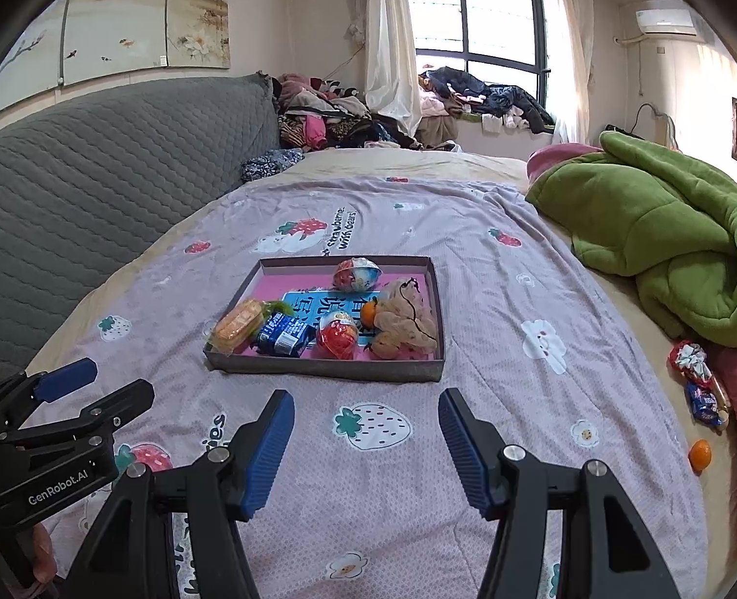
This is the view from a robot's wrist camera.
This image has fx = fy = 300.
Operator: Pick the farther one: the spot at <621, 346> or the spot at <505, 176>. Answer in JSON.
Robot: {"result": "spot at <505, 176>"}
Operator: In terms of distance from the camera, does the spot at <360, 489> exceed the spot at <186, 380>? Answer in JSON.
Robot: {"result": false}
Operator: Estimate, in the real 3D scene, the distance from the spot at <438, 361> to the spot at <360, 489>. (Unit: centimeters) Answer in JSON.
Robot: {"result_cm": 15.6}
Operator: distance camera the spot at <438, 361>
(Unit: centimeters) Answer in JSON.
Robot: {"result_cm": 31.1}
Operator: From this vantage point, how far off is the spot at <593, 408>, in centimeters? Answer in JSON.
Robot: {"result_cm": 25.5}
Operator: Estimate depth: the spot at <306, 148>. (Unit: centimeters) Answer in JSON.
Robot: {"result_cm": 162.0}
